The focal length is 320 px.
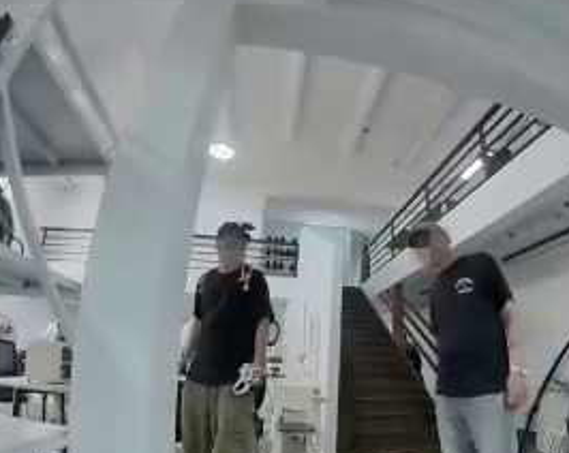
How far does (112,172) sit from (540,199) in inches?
120.02

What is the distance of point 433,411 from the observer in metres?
3.039

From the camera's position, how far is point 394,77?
5.657 metres

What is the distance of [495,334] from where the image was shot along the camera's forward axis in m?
1.185

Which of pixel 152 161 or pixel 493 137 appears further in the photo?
pixel 493 137

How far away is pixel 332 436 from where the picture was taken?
7.712ft

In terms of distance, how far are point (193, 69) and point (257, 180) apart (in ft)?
21.685

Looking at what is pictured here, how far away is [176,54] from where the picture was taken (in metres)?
1.112

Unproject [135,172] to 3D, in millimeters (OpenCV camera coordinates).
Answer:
(-418, -162, 923)

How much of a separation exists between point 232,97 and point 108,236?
603.8cm

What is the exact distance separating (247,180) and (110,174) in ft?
22.386

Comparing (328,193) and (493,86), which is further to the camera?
(328,193)

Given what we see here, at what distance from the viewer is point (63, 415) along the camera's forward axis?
5.283ft

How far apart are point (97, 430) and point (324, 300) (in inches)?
103.94

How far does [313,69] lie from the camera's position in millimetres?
5802

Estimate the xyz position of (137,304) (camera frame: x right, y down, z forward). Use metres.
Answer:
(-0.370, 0.180, 0.780)

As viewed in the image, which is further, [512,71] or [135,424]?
[512,71]

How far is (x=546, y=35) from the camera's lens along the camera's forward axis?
4.319 feet

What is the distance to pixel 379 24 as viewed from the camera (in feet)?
4.328

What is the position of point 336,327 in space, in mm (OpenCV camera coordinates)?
(451, 895, 2729)

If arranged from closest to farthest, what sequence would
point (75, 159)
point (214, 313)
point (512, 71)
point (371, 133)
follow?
point (75, 159)
point (512, 71)
point (214, 313)
point (371, 133)

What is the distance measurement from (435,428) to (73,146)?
3.771 metres

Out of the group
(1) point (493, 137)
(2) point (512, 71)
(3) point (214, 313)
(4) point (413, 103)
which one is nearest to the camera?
(2) point (512, 71)
